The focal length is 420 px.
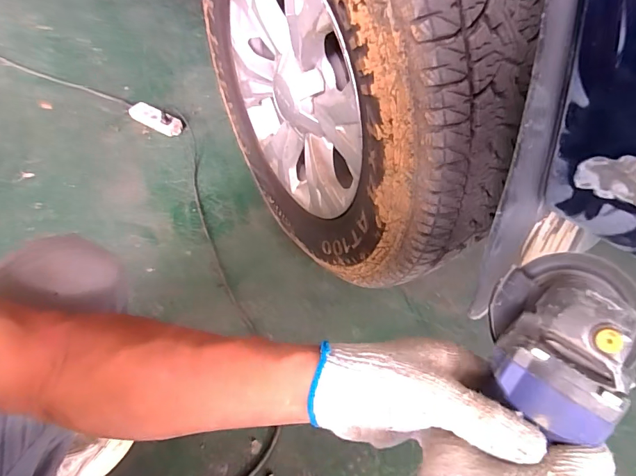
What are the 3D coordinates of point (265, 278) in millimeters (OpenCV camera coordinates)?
(-106, 83, 856)

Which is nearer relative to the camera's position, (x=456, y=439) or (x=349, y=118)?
(x=456, y=439)

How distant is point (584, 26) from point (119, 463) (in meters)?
0.767

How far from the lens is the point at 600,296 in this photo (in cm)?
26.0

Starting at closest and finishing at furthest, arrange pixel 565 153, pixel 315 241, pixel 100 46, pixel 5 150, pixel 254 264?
1. pixel 565 153
2. pixel 315 241
3. pixel 254 264
4. pixel 5 150
5. pixel 100 46

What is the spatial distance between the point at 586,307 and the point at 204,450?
0.601m

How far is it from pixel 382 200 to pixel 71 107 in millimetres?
1171

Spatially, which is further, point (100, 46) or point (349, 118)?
point (100, 46)

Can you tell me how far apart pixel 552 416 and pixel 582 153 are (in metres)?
0.178

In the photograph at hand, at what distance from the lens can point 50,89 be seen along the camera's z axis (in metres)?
1.330

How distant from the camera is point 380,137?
486 mm

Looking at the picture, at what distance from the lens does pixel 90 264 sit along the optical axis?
38.6 centimetres

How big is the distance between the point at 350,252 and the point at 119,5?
1.781m

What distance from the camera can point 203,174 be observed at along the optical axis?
3.618ft

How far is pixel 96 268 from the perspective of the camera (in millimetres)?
386

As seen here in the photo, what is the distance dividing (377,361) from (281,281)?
591mm

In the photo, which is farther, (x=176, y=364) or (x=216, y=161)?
(x=216, y=161)

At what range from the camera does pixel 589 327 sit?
0.254 m

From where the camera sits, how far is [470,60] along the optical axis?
416 millimetres

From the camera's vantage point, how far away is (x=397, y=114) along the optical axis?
44.9 centimetres

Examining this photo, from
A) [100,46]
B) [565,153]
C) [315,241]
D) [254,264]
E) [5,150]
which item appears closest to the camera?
[565,153]

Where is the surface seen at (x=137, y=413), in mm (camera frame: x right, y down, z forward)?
(-133, 130, 310)

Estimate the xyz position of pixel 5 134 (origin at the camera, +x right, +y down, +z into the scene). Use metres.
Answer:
(-0.881, -0.293, 1.188)
